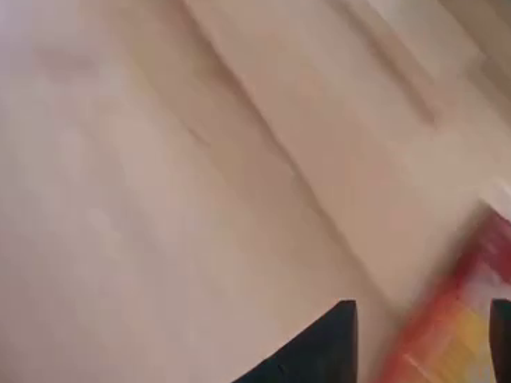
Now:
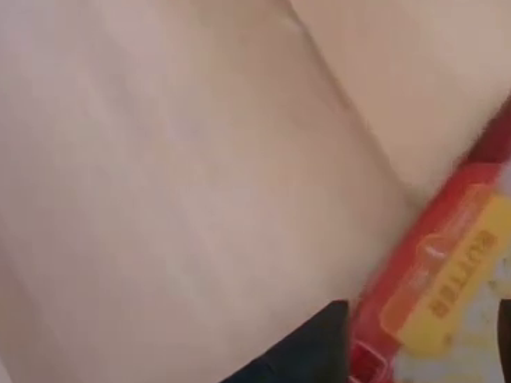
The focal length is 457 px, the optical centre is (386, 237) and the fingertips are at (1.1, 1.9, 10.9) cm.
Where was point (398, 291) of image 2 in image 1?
out of view
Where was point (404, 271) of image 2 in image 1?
out of view
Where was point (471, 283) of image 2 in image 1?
out of view
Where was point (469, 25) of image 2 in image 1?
[437, 163]
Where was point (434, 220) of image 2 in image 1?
[412, 330]
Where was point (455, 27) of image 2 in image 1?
[425, 164]
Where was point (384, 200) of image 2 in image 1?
[368, 313]
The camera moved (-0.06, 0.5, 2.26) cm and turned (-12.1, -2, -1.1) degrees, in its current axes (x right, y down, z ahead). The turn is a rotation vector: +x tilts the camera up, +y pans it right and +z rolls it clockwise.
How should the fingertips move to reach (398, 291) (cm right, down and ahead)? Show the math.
Same point in image 1: out of view, so can't triangulate
Estimated depth ≈ 14.9 cm
Right of the camera = (x − centre x) × depth / focal length = (398 − 386) × 14.9 / 457 = 0.4 cm
Down from the camera = (y − centre y) × depth / focal length = (291 − 237) × 14.9 / 457 = 1.8 cm
Offset = (right, down, depth) − fingertips = (0.4, 1.8, 14.9) − (1.1, 1.9, 10.9) = (-0.7, -0.1, 4.0) cm
Is that point where the fingertips would close? no
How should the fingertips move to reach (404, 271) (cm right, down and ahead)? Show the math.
Same point in image 1: out of view, so can't triangulate
Estimated depth ≈ 15.2 cm
Right of the camera = (x − centre x) × depth / focal length = (404 − 386) × 15.2 / 457 = 0.6 cm
Down from the camera = (y − centre y) × depth / focal length = (271 − 237) × 15.2 / 457 = 1.1 cm
Offset = (right, down, depth) − fingertips = (0.6, 1.1, 15.2) − (1.1, 1.9, 10.9) = (-0.5, -0.8, 4.3) cm
Is that point where the fingertips would close? no
